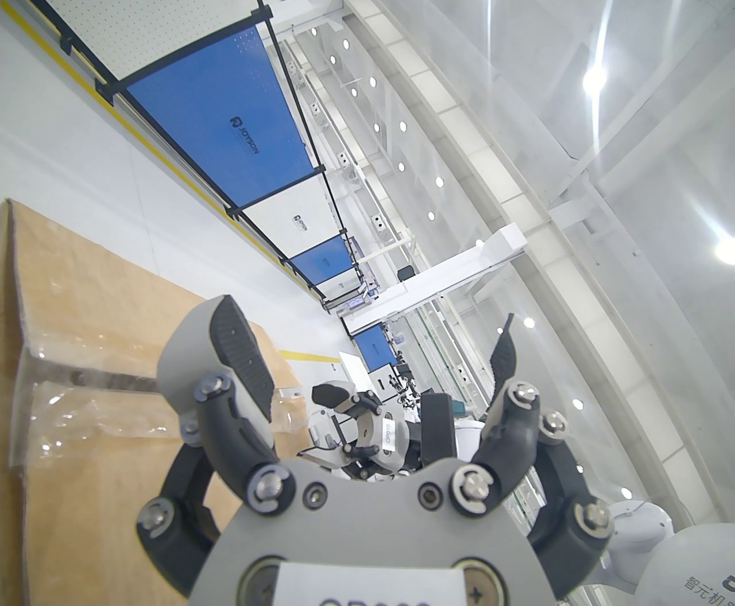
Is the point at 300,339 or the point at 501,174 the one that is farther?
the point at 501,174

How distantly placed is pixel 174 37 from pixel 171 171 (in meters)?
0.867

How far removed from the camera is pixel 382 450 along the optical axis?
12.05 inches

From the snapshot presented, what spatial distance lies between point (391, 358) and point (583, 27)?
8.664 meters

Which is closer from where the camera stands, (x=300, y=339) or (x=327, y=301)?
(x=300, y=339)

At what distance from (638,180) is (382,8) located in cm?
971.2

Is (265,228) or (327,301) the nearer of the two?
(265,228)

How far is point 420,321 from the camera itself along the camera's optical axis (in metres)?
10.356

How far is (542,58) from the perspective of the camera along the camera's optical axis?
6.075m

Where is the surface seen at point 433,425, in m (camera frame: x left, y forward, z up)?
(-0.054, 0.254, -0.114)

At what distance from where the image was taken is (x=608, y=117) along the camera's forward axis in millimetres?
5630

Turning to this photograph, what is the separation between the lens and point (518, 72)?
6739 millimetres

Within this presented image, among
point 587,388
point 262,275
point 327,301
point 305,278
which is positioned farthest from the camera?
point 587,388

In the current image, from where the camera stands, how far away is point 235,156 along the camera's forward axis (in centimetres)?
234.4

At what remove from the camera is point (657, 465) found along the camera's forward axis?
19.652ft

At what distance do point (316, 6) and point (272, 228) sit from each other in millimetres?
10041

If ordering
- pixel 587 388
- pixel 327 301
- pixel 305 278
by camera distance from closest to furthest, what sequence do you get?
pixel 305 278, pixel 327 301, pixel 587 388

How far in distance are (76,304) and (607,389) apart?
9.687m

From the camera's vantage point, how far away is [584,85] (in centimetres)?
565.8

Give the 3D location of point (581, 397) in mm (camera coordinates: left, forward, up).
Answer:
(-5963, 7703, -2751)

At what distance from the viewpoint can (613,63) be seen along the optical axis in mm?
4940

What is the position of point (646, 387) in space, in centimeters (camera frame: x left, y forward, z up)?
(-667.4, 633.2, -209.3)

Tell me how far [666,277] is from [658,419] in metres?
3.458
